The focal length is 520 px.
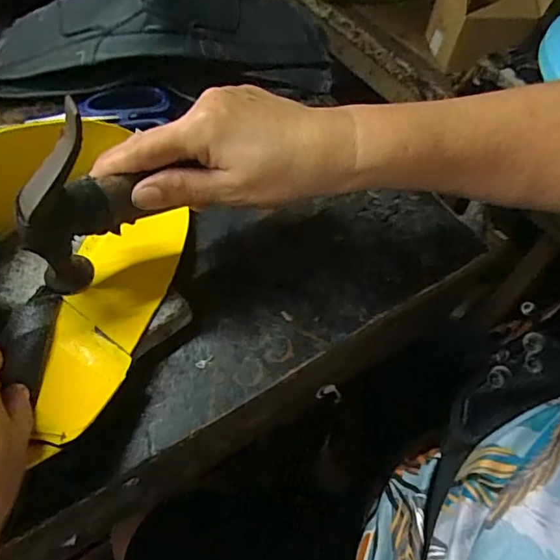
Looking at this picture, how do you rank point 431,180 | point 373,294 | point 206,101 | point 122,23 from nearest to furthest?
point 206,101
point 431,180
point 373,294
point 122,23

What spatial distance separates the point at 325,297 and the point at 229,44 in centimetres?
24.7

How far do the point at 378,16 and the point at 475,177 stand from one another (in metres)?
0.865

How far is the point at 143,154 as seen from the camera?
10.82 inches

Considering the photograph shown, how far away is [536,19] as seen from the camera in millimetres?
877

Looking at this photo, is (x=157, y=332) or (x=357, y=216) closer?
(x=157, y=332)

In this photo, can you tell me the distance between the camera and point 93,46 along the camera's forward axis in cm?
41.9

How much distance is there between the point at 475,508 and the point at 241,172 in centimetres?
23.1

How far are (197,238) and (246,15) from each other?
224 millimetres

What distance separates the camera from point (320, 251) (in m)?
0.368

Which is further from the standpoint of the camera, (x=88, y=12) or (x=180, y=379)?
(x=88, y=12)

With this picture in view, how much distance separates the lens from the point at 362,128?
288 mm

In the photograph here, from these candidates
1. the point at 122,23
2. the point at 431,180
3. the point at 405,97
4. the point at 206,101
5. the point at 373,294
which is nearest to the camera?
the point at 206,101

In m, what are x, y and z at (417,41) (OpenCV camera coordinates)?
(0.255, -0.444, 0.997)

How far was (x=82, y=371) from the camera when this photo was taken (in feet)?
0.921

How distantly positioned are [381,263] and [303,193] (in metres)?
0.106

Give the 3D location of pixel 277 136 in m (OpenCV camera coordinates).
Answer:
(-0.002, -0.074, 0.272)

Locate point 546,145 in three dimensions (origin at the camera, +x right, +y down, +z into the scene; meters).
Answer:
(0.149, -0.075, 0.301)

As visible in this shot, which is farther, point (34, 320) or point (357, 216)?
point (357, 216)

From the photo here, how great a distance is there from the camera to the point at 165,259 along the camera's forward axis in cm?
33.2

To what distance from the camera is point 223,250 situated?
1.188 feet

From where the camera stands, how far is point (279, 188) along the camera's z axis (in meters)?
0.282

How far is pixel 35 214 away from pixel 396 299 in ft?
0.746
